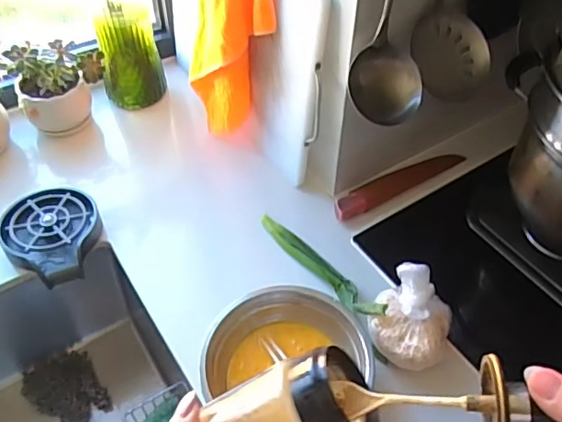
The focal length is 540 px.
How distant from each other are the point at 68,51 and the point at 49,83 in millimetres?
57

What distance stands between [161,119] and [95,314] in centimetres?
40.1

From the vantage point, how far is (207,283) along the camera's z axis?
3.847ft

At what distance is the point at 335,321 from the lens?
0.613 m

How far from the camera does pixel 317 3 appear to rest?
0.608 m

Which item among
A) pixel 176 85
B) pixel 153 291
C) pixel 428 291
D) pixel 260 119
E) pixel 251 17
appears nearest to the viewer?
pixel 428 291

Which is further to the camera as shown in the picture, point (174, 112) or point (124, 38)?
point (174, 112)

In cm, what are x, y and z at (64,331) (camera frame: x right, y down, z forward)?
(-42.5, 23.7, 108.4)

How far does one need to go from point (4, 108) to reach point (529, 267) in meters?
0.798

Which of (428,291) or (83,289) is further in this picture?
(83,289)

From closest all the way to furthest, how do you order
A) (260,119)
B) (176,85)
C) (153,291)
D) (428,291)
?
(428,291) → (260,119) → (176,85) → (153,291)

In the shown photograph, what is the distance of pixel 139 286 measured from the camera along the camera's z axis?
1150 mm

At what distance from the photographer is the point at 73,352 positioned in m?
0.841

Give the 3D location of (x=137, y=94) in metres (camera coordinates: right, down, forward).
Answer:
(-0.239, -0.194, 0.905)

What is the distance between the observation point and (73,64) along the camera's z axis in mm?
845

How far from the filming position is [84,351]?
0.842 meters

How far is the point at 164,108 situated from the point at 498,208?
0.588m

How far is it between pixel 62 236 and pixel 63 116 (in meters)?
0.255

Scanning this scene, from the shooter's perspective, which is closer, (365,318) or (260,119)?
(365,318)

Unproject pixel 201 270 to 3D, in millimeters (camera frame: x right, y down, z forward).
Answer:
(-169, 127, 1164)

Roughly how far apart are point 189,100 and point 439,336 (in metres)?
0.656

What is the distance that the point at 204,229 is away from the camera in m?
1.130

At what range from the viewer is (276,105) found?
0.765m
